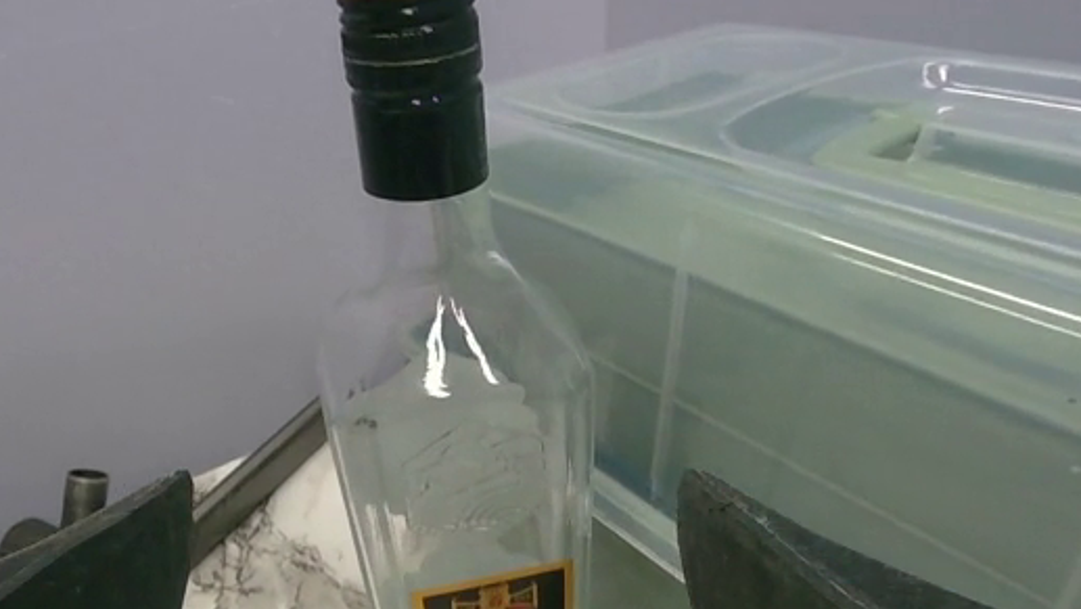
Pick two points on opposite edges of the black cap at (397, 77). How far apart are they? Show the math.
Physical span ≈ 2.7 cm
Opposite edges: (349, 81), (480, 71)
Span in the image = √((480 - 349)² + (81 - 71)²) = 131 px
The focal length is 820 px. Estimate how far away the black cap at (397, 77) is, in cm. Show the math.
Depth = focal length × physical span / span in the image = 820 × 2.7 / 131 = 16.9 cm
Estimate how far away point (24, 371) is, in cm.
42.7
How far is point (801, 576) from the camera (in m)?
0.09
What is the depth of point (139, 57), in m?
0.40
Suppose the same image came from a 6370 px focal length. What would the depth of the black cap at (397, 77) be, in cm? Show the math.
Depth = focal length × physical span / span in the image = 6370 × 2.7 / 131 = 131.3 cm
